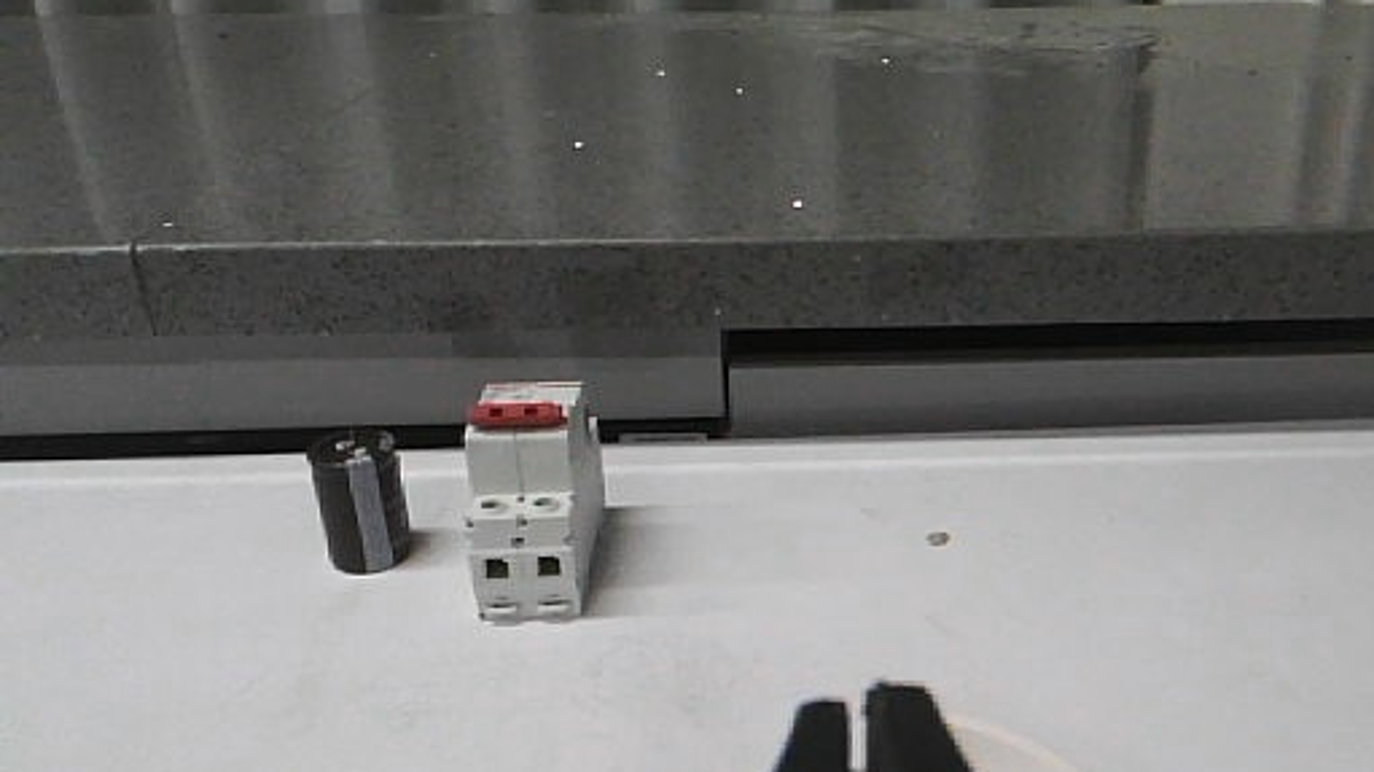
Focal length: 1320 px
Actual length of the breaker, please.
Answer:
Roughly 8.2 cm.
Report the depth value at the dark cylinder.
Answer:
The depth is 47.5 cm.
